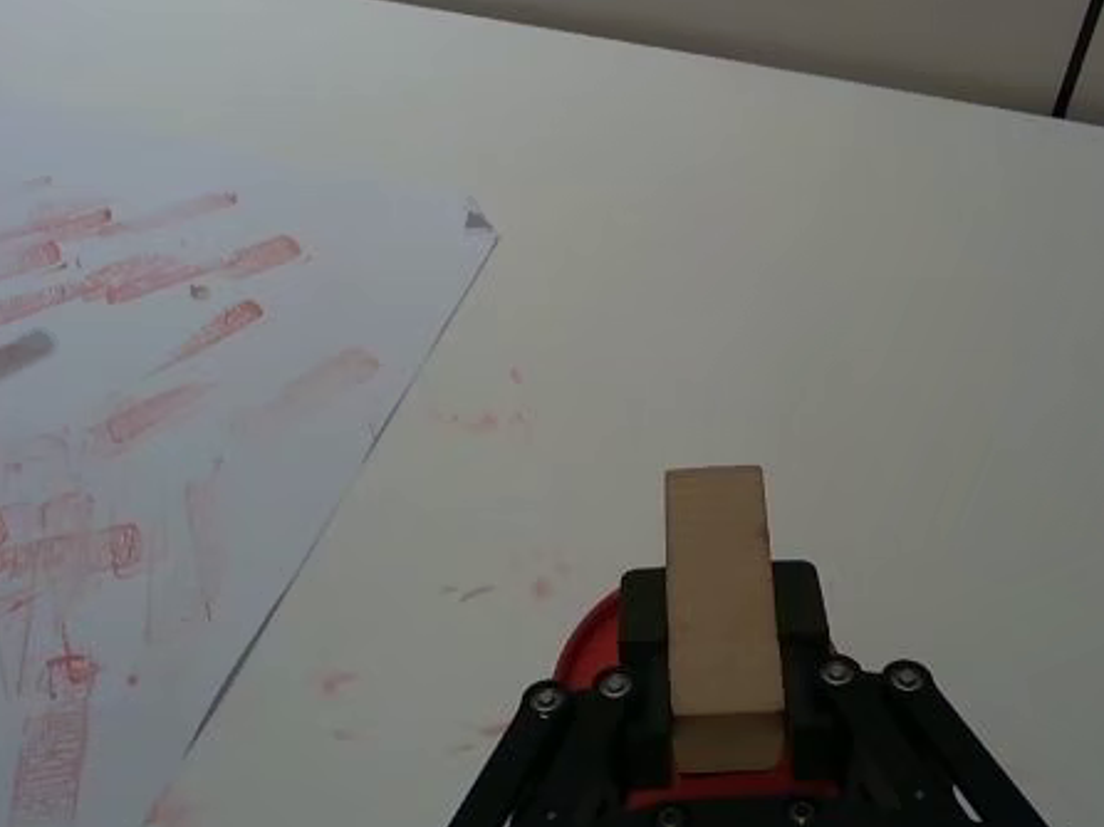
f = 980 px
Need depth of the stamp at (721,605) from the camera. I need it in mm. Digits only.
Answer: 142
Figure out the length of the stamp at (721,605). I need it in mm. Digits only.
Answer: 47
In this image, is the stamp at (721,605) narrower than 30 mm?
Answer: yep
